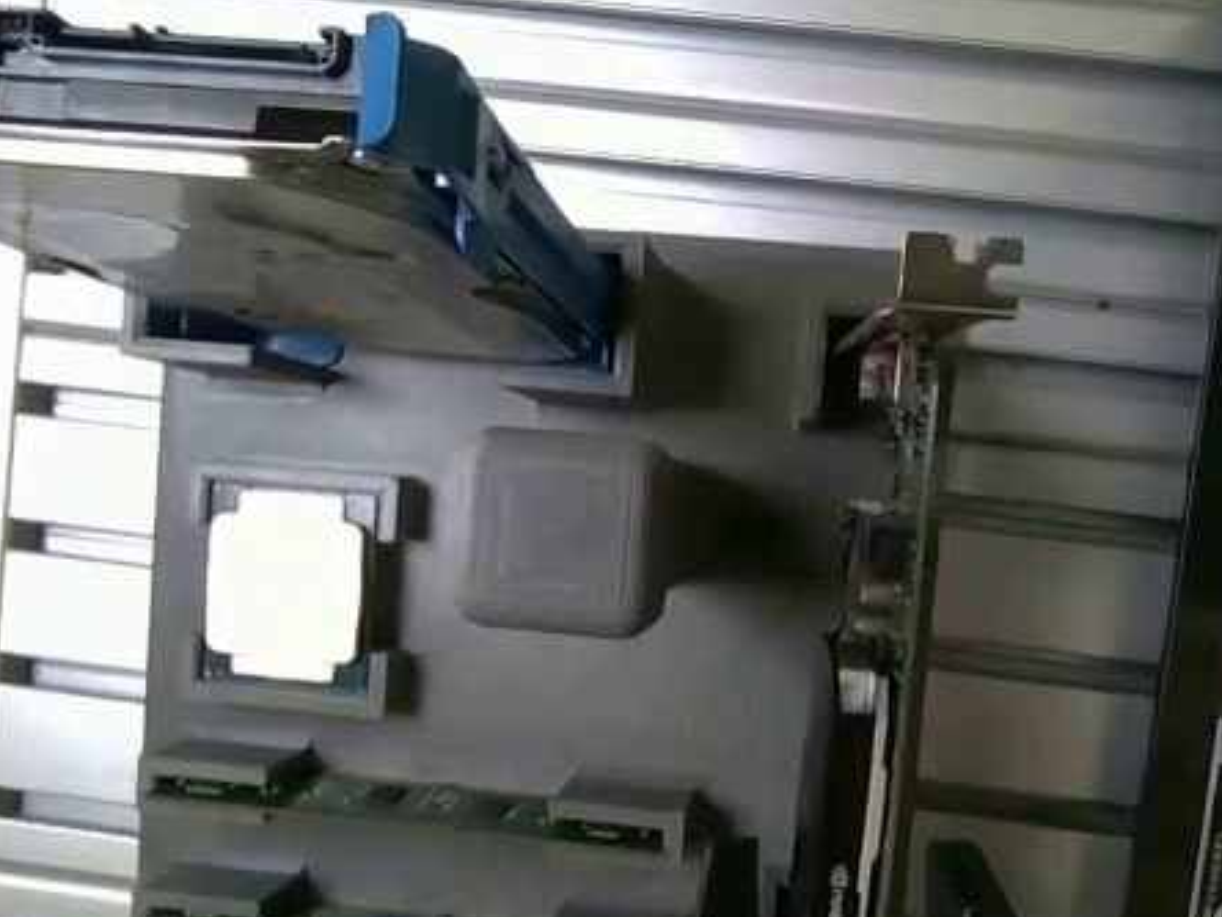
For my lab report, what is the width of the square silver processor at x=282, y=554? roughly 4.4 cm
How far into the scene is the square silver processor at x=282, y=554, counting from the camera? roughly 28.7 cm
